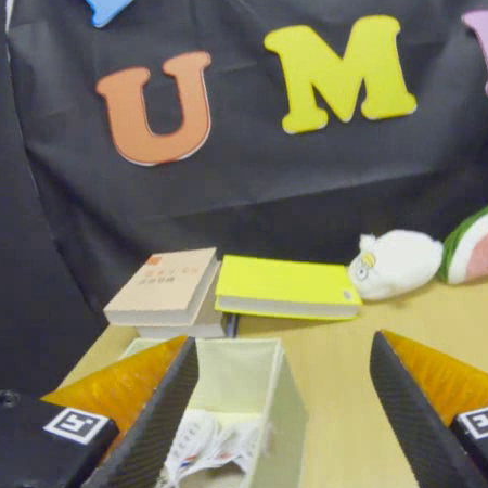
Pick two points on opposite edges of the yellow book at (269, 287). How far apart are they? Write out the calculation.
True size ≈ 26.2 cm
Opposite edges: (217, 283), (358, 295)
Size in the image = √((358 - 217)² + (295 - 283)²) = 142 px
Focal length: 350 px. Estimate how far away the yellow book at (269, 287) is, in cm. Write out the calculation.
Depth = focal length × true size / size in the image = 350 × 26.2 / 142 = 64.6 cm
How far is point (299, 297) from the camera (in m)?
0.595
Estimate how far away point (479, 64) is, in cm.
79.4
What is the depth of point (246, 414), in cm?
38.7
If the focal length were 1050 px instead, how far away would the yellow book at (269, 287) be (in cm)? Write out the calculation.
Depth = focal length × true size / size in the image = 1050 × 26.2 / 142 = 193.7 cm
